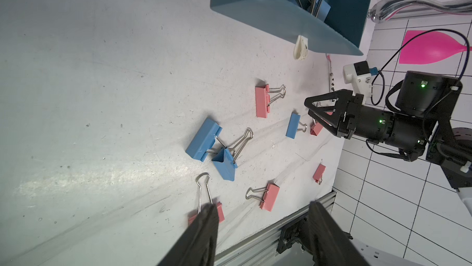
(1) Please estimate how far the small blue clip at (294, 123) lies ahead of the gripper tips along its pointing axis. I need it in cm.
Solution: 28.2 cm along the approach axis.
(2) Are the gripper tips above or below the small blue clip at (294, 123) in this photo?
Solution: In the photo, the gripper tips are below the small blue clip at (294, 123).
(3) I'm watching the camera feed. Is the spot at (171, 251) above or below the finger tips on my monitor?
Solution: In the picture, the spot at (171, 251) is below the finger tips.
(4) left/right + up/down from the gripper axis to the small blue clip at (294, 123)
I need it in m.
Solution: The gripper should go 0.082 m to the right and 0.117 m down.
